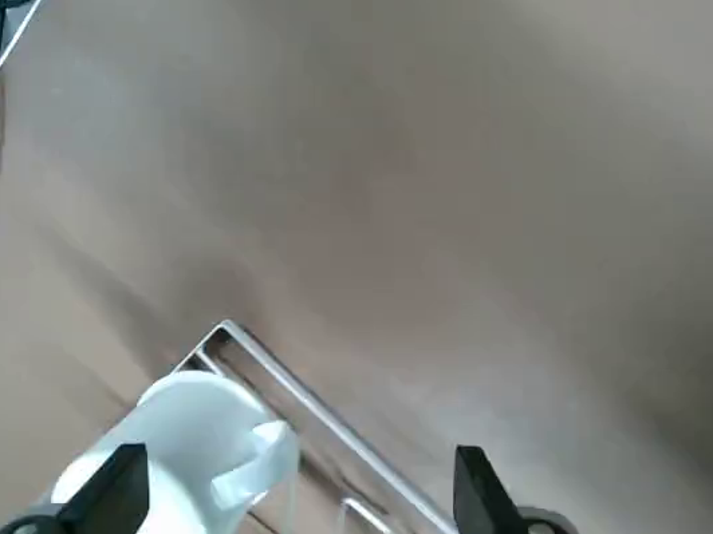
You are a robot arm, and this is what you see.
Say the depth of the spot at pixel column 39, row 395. Approx. 14 inches.
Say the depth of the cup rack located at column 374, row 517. Approx. 14 inches.
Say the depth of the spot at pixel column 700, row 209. Approx. 12 inches.
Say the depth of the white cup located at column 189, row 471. Approx. 7 inches.
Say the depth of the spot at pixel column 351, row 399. Approx. 13 inches.
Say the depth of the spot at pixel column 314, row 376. Approx. 13 inches.
